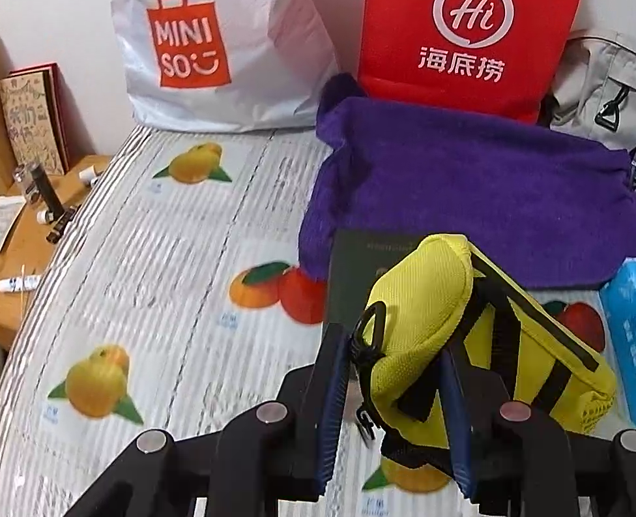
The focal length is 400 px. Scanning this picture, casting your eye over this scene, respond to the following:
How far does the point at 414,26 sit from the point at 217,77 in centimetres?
20.9

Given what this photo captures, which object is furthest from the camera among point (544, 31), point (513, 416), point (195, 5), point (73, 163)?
point (73, 163)

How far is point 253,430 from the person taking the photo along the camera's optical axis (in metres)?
0.076

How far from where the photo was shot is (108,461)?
0.236m

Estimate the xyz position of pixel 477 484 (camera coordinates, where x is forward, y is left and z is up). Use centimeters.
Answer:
(6.1, -2.7, -4.3)

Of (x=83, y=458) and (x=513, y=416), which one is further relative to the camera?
(x=83, y=458)

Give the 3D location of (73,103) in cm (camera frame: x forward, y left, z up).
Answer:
(62.4, 48.5, 27.8)

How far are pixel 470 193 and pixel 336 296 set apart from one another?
0.215 meters

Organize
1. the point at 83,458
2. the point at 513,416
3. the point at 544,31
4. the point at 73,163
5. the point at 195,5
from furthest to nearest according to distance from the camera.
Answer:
the point at 73,163 > the point at 544,31 > the point at 195,5 > the point at 83,458 > the point at 513,416

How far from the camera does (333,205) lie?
13.07 inches

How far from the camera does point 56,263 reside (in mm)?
335

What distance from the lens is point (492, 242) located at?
34.5 centimetres

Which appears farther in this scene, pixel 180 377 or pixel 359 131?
pixel 359 131

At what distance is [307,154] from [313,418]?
1.215 feet

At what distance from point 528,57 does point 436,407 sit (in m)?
0.408

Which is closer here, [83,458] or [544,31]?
[83,458]

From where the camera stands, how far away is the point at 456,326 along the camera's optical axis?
11.1 cm

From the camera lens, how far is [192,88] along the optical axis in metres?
0.365

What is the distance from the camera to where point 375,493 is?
0.754 feet

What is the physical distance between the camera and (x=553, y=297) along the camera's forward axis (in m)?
0.313

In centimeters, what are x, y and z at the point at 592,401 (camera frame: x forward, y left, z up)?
(12.1, -10.3, -5.8)

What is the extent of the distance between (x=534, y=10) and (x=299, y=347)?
396 millimetres

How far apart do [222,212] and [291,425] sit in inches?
12.33
